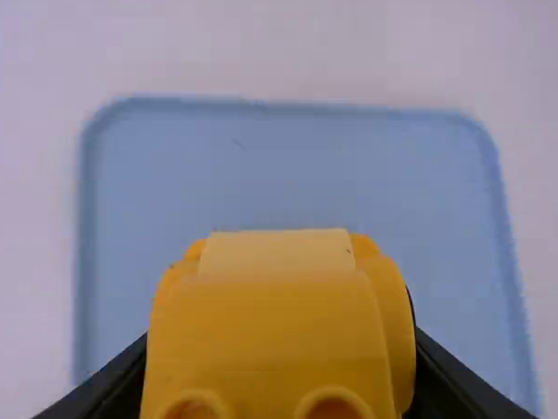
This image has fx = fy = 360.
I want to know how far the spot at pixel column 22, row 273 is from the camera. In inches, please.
About 7.5 in.

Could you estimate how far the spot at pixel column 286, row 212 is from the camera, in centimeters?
About 22.6 cm.

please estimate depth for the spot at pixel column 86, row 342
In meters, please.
About 0.190 m.

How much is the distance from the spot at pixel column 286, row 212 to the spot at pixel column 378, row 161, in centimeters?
About 7.6 cm.

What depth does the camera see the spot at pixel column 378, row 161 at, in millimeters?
About 248 mm.

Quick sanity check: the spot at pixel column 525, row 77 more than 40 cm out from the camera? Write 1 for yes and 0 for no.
0

